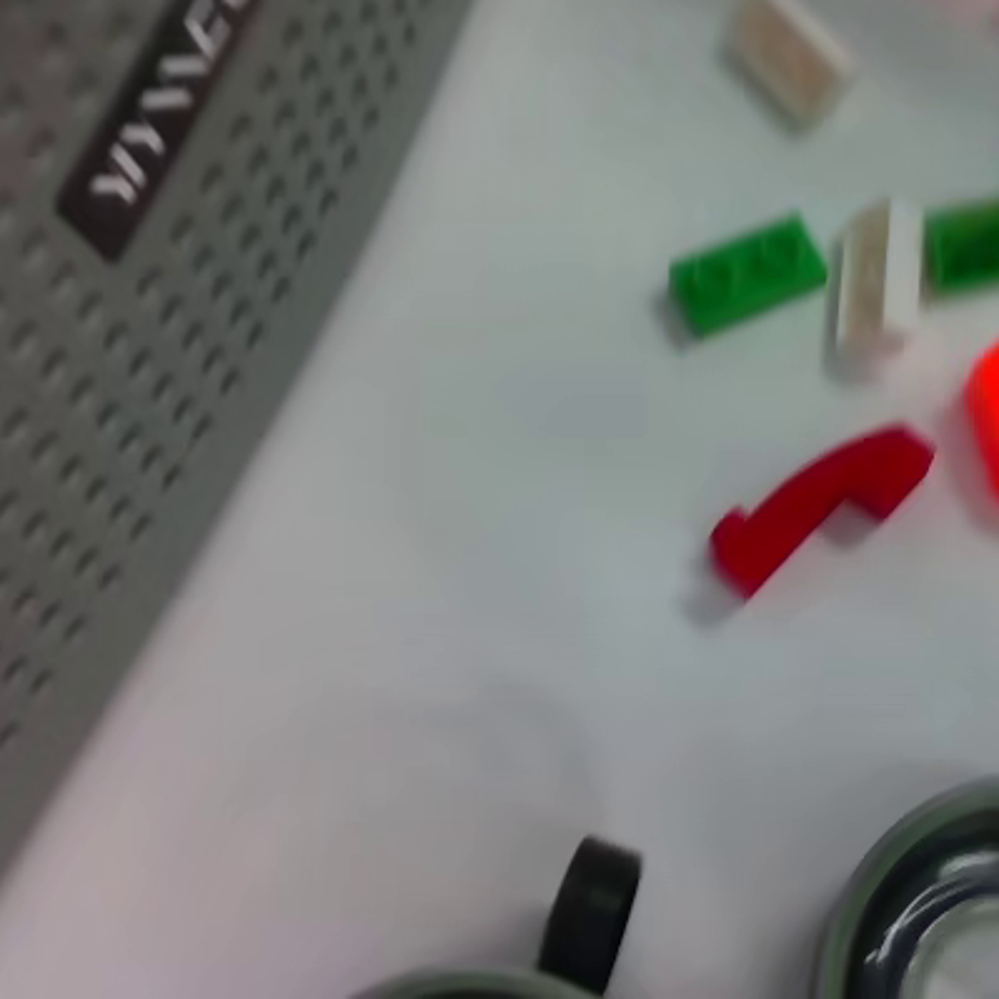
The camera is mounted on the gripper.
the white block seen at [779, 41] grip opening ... 0.02 meters
